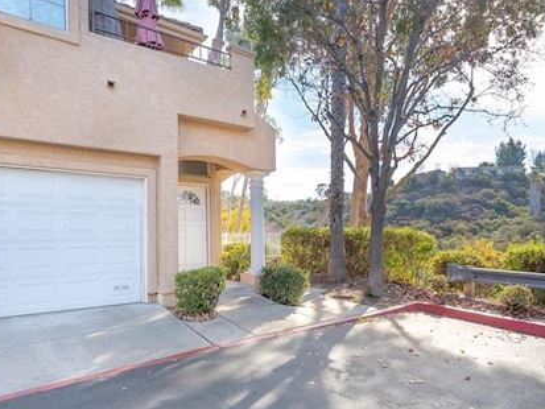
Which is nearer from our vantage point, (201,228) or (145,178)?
(145,178)

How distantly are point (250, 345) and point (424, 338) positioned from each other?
2.62 m

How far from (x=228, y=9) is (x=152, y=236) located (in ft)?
34.9

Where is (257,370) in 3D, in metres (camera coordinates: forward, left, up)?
(4.41, 0.16, -1.95)

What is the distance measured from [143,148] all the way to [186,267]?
4286 millimetres

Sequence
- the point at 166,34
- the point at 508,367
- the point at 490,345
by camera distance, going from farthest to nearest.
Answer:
the point at 166,34
the point at 490,345
the point at 508,367

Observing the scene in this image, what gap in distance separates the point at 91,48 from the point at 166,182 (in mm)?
2493

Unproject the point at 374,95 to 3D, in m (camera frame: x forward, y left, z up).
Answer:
(8.39, -2.25, 2.38)

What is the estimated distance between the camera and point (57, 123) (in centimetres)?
644

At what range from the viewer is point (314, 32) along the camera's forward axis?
8163 millimetres

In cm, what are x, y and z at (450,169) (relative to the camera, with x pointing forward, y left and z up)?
(2983, -1436, 278)

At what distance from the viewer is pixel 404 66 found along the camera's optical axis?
7.63 m

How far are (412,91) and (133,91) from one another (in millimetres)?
5516

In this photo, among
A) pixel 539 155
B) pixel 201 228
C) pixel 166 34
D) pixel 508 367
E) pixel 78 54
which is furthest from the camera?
pixel 539 155

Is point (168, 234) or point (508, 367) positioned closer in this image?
point (508, 367)

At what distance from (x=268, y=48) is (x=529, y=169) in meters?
32.4

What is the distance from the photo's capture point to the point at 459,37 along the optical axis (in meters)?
7.71

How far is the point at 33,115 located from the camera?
6.27 meters

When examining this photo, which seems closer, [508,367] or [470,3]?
[508,367]

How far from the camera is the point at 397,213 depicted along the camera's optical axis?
26.3m

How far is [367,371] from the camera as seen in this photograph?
4314 millimetres

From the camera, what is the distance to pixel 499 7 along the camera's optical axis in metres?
7.26

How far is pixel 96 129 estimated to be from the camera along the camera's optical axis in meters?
6.76
